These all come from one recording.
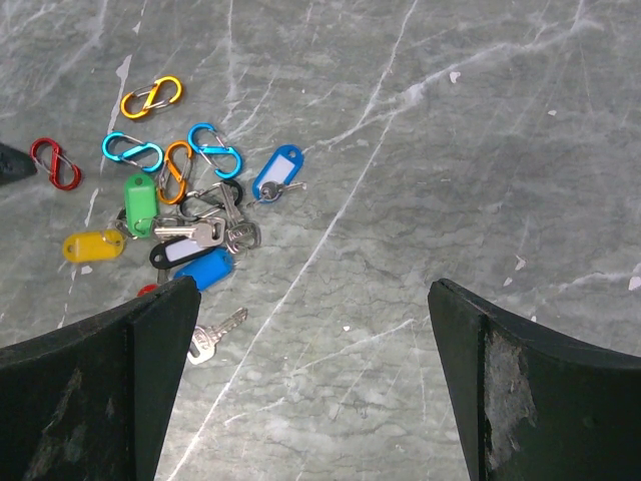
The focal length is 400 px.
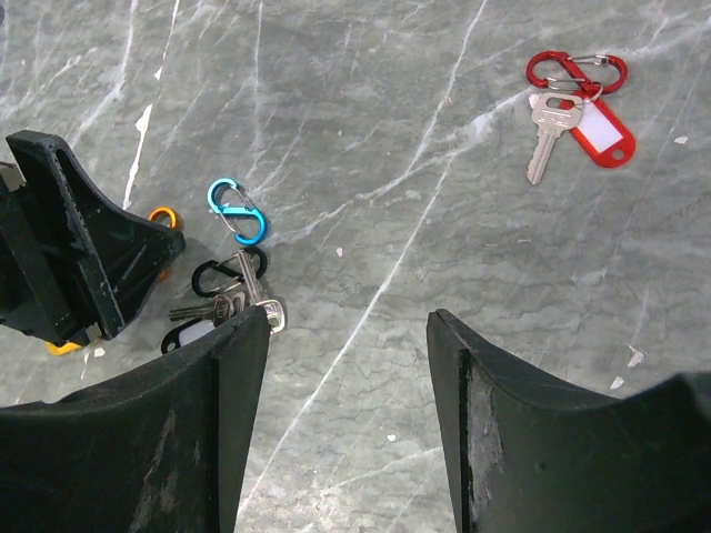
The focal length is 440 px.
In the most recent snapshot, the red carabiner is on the right.
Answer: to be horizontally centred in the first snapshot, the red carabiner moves right.
